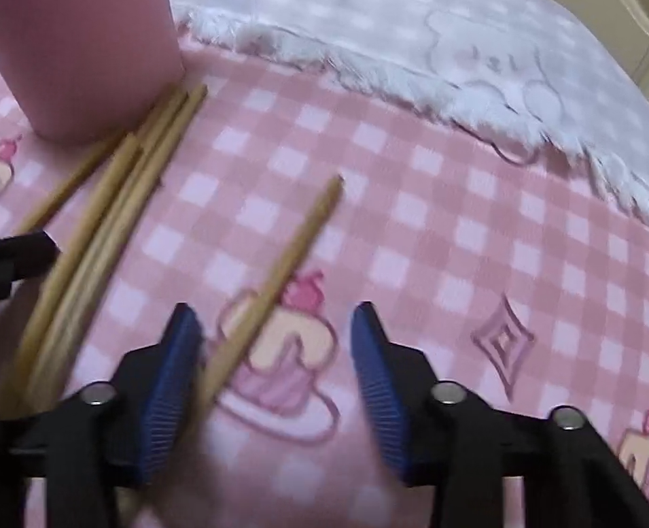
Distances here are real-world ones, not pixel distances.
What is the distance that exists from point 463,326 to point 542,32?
197 mm

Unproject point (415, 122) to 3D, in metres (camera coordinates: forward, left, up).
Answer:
(0.165, -0.039, 0.058)

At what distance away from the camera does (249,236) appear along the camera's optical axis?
13.9 centimetres

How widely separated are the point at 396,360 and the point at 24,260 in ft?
0.384

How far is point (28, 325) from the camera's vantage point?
0.373 feet

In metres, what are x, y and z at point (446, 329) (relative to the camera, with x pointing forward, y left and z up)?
(0.133, -0.040, -0.022)

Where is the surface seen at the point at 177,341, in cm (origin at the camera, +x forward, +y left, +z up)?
(10.0, 3.6, -2.0)

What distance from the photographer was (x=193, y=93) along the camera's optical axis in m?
0.158

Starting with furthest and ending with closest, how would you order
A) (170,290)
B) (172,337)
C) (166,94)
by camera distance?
1. (166,94)
2. (170,290)
3. (172,337)

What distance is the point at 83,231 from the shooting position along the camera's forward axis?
129 millimetres

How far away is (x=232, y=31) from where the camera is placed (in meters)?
0.175

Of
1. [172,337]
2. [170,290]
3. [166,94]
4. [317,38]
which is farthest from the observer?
[317,38]

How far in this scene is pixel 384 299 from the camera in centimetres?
13.5

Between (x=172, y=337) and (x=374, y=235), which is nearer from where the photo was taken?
(x=172, y=337)

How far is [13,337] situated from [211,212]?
0.085m

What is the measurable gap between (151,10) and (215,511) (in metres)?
0.168

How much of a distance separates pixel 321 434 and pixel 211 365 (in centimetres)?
3.9

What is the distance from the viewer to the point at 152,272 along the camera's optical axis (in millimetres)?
130

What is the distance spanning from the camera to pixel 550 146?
15.7 cm

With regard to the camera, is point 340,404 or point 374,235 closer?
point 340,404

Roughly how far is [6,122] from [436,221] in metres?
0.196

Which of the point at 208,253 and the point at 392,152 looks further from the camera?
the point at 392,152

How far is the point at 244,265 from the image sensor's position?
13.5cm
